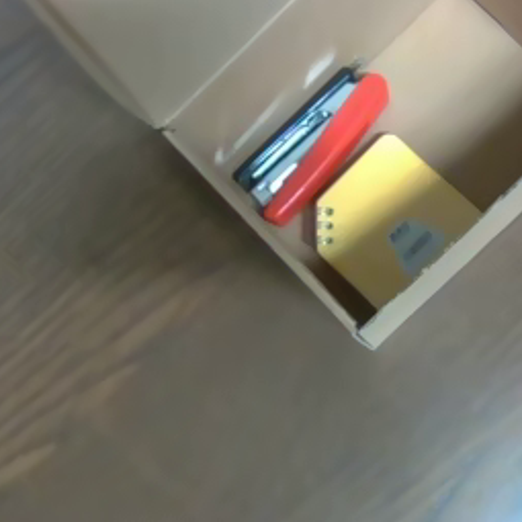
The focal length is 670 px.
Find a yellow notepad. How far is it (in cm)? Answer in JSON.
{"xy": [396, 213], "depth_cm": 37.9}
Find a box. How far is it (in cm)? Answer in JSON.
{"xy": [518, 66], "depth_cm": 38.8}
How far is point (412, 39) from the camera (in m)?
0.399
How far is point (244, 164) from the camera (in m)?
0.388
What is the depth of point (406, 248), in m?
0.377
